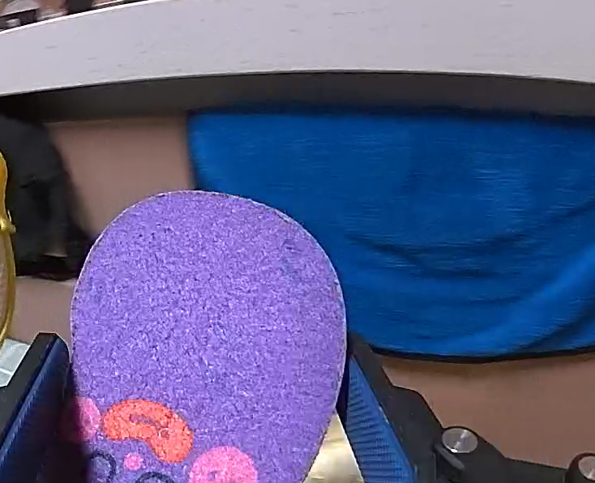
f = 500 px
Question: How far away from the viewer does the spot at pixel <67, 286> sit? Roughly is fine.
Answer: ~44 centimetres

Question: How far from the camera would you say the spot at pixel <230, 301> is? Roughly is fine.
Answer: ~11 centimetres

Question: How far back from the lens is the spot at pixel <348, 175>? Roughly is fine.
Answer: ~32 centimetres

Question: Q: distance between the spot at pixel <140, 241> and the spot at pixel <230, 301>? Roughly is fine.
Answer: ~3 centimetres

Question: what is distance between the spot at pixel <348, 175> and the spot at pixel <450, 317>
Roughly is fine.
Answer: ~12 centimetres

